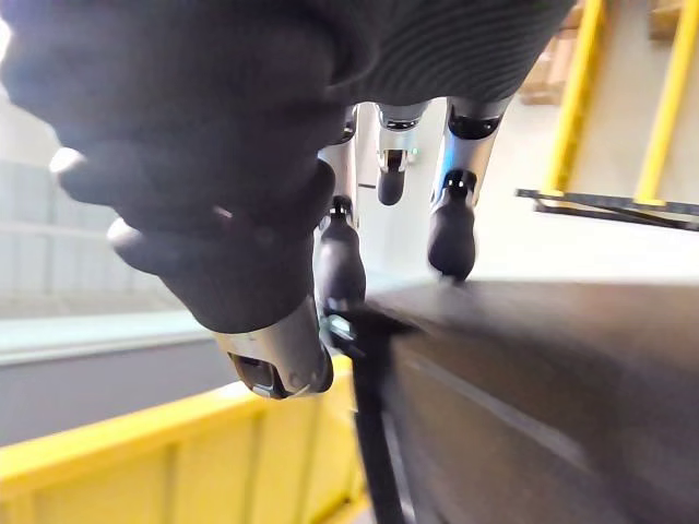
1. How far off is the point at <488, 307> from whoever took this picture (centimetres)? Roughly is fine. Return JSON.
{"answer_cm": 11}
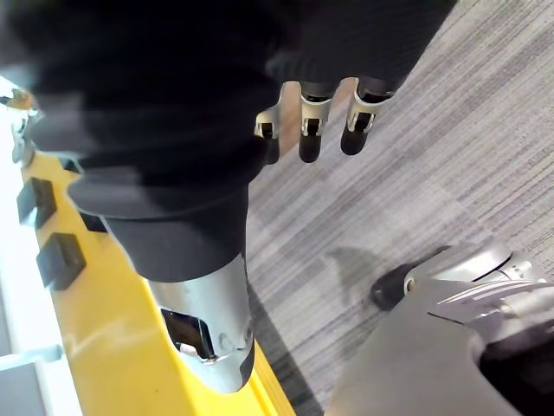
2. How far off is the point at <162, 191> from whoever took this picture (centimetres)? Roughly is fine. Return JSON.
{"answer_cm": 5}
